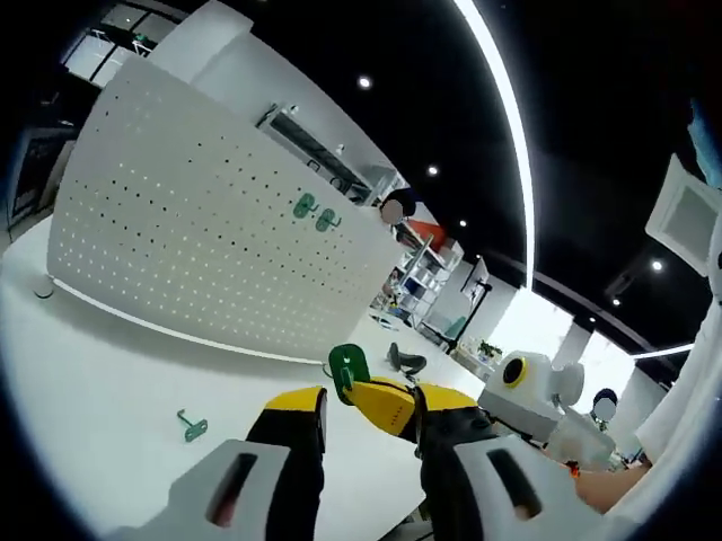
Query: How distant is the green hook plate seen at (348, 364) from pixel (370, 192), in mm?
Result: 2900mm
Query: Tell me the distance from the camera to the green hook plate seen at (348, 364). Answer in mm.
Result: 147mm
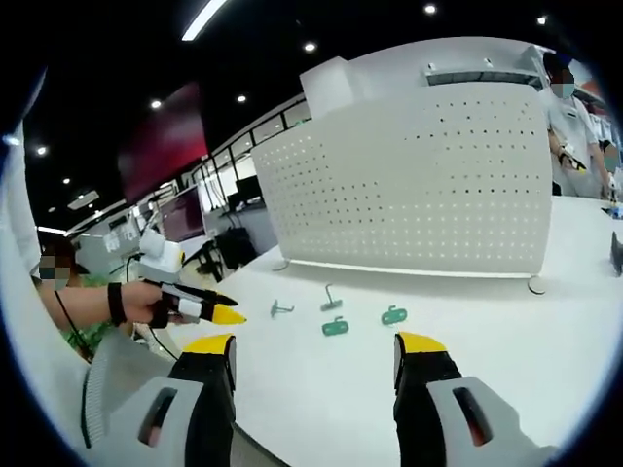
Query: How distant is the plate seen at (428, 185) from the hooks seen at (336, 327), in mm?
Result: 299mm
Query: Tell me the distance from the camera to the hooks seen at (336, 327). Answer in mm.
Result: 319mm
